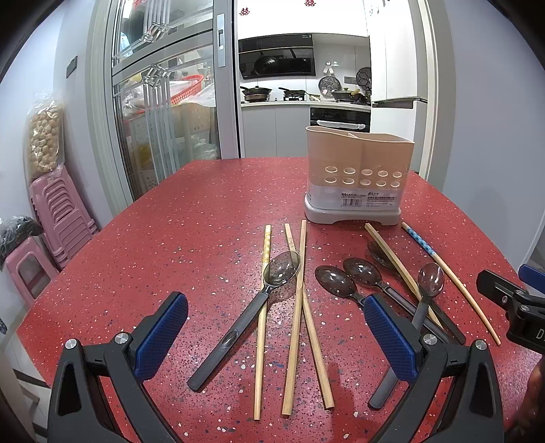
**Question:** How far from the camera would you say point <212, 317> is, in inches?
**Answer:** Approx. 7 inches.

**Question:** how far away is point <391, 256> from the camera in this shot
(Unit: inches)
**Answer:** Approx. 9 inches.

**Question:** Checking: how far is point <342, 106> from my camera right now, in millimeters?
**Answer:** Approx. 1649 millimeters.

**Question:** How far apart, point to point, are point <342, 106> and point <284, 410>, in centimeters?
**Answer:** Approx. 212 centimeters.

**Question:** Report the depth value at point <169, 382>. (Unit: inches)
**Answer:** Approx. 5 inches.

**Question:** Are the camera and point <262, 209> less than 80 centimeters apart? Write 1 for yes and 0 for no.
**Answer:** 1

